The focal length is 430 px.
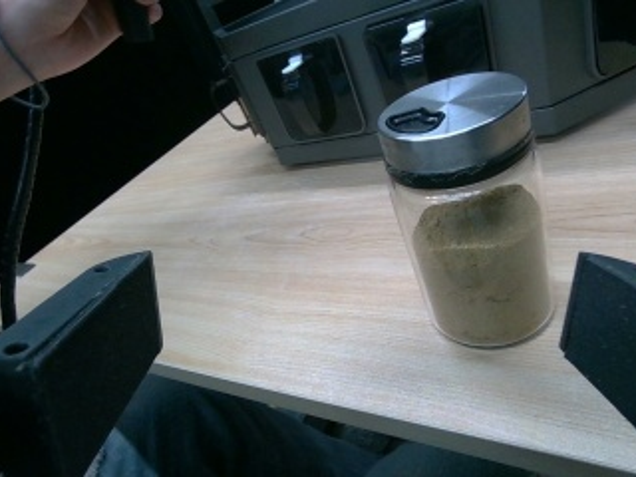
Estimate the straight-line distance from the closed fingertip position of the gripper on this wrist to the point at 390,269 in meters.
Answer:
0.214

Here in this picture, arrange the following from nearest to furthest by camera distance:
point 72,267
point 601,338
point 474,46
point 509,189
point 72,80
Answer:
point 601,338, point 509,189, point 474,46, point 72,267, point 72,80

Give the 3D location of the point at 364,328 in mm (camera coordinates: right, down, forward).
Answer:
(30, 59, 282)

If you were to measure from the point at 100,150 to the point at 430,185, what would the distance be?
1256 mm

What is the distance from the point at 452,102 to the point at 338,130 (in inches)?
10.80

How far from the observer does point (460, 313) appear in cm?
22.7

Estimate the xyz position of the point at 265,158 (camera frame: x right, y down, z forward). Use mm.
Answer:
(-76, -116, 625)

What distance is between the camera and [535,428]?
193 millimetres

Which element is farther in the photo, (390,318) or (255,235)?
(255,235)

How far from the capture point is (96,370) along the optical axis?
0.070 m

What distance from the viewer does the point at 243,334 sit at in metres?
0.320

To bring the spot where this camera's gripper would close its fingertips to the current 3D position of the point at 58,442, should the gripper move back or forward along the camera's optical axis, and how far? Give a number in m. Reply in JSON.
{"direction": "back", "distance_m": 0.051}

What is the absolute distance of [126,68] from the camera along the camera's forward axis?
4.192 ft

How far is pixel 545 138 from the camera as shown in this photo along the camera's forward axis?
1.284ft

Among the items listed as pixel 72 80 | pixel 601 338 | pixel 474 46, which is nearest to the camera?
pixel 601 338

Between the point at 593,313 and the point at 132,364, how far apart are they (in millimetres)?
93

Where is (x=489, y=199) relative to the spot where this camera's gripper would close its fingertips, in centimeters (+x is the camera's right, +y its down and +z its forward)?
(6.6, -2.4, 7.6)

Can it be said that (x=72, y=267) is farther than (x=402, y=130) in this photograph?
Yes

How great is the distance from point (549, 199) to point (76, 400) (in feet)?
1.093

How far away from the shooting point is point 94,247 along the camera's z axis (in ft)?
1.862

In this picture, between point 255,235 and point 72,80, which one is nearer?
point 255,235

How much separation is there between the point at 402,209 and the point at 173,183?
0.545m

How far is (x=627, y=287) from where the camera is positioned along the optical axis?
0.080 m

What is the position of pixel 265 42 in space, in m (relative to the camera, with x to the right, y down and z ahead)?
(-0.053, -0.197, 0.434)

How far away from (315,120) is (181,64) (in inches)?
46.02

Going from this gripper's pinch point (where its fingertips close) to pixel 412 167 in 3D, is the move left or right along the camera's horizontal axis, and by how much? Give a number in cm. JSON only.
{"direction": "right", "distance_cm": 3.2}

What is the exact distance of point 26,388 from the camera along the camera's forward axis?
57 mm
